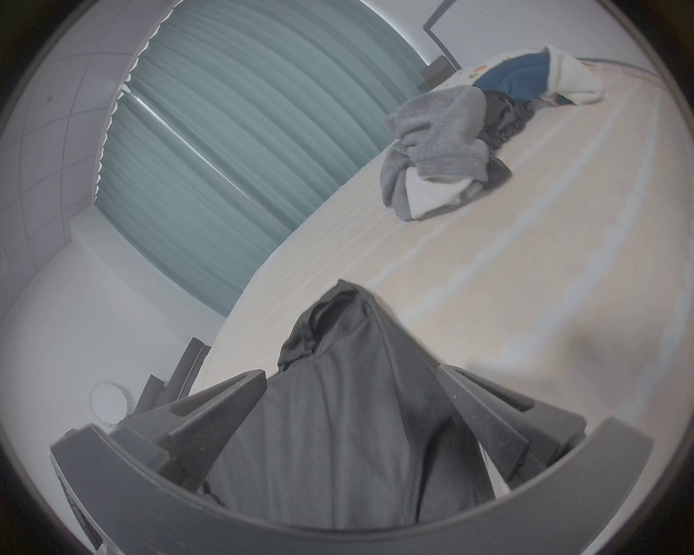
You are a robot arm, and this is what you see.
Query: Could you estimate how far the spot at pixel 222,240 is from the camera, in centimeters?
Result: About 152.8 cm from the camera.
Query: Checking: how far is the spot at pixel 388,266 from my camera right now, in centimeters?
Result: Somewhere near 24.1 cm.
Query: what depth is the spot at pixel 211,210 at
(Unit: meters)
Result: 1.347 m.
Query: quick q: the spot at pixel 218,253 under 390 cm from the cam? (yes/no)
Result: yes
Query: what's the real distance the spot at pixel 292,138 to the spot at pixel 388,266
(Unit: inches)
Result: roughly 52.3 in
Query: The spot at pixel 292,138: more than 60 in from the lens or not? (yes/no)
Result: no
